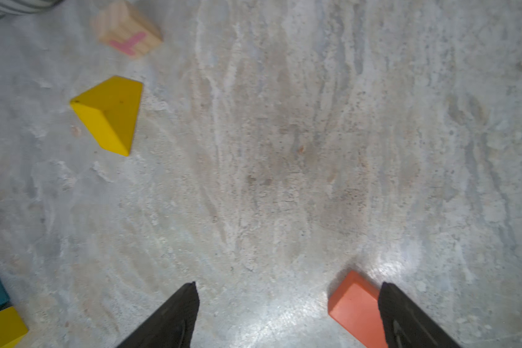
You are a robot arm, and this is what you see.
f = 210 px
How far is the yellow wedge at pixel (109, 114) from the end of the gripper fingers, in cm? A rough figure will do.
17 centimetres
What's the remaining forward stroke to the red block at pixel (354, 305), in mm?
24 millimetres
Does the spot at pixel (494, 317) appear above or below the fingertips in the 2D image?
below
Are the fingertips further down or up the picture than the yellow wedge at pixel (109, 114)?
down
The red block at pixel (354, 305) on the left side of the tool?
no
